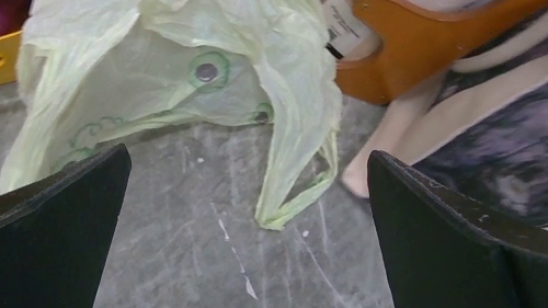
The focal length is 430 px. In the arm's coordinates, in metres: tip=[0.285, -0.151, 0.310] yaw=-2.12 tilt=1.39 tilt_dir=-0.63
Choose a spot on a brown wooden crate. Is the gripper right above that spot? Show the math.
Brown wooden crate: at (440, 27)
Going straight down, the gripper lands at: (122, 266)
Error right in the picture ~ 0.260 m
Error up in the picture ~ 0.233 m
Picture right, in the arm's axes = (cos(yaw), sin(yaw)) = (cos(-2.12), sin(-2.12)) = (-0.522, -0.853)
Picture up, in the arm's axes = (-sin(yaw), cos(yaw)) = (0.853, -0.522)
Move = error right * picture right + error up * picture up = 0.260 * (-0.522, -0.853) + 0.233 * (0.853, -0.522) = (0.063, -0.343) m
Goal = tip + move = (0.285, -0.151) + (0.063, -0.343) = (0.348, -0.494) m
Length of the move = sqrt(0.063**2 + (-0.343)**2) = 0.349 m
Lined up (within 0.02 m)? 0.349 >= 0.02, so no
